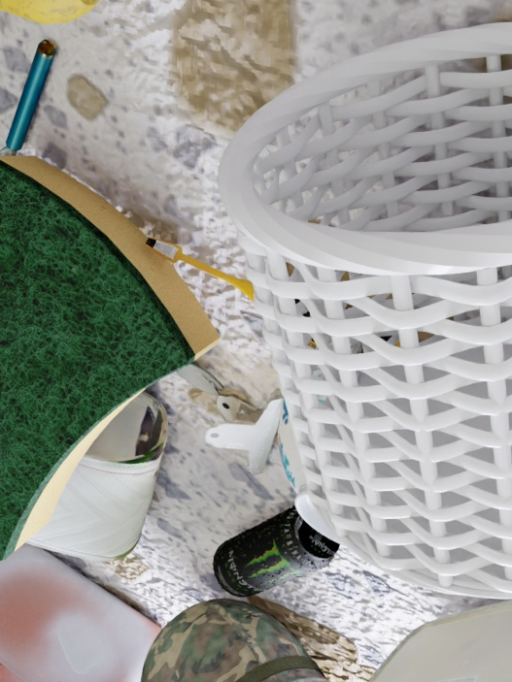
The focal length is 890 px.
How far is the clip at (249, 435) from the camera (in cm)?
69.3
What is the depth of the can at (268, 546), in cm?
74.9
